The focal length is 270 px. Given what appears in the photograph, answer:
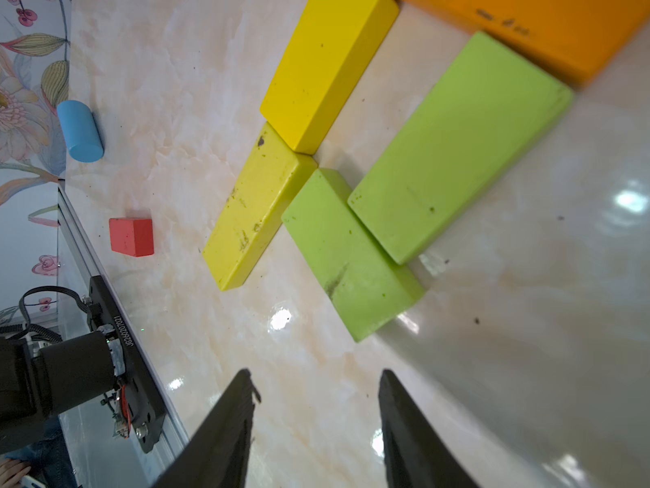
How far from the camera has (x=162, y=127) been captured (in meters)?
0.21

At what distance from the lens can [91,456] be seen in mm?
459

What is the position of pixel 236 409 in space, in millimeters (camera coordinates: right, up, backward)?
(-25, -43, -78)

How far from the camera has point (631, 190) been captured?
7.1 cm

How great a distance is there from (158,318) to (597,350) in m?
0.29

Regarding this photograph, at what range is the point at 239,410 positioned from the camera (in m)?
0.08

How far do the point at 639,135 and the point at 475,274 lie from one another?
51mm

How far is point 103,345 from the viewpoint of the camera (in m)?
0.28

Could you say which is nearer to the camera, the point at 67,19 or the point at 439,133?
the point at 439,133

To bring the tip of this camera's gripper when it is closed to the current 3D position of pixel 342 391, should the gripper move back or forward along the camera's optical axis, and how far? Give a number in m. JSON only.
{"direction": "forward", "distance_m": 0.035}

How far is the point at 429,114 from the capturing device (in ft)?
0.27

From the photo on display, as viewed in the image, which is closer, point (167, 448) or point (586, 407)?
point (586, 407)

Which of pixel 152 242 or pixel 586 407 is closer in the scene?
pixel 586 407

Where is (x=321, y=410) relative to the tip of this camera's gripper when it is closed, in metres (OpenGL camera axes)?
(-0.001, -0.031, -0.044)

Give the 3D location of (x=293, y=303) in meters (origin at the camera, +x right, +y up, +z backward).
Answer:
(-0.017, -0.029, -0.145)

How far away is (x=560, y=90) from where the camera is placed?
66mm

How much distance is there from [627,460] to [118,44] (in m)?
0.40

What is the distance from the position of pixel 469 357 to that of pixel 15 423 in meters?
0.34

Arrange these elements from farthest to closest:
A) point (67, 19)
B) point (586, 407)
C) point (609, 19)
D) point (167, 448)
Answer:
point (67, 19), point (167, 448), point (586, 407), point (609, 19)

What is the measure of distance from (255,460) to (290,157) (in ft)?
0.58

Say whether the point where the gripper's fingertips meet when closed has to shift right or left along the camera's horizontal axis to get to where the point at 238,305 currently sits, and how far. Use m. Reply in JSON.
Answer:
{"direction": "left", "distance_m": 0.054}

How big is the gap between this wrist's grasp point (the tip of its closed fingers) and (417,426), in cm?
3.6

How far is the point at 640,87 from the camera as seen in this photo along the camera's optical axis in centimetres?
6.8

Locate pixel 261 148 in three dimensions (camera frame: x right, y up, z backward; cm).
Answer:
(-3.0, 4.2, -12.6)

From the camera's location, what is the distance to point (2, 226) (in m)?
0.42

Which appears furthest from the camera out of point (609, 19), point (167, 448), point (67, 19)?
point (67, 19)

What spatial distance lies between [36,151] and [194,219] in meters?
0.42
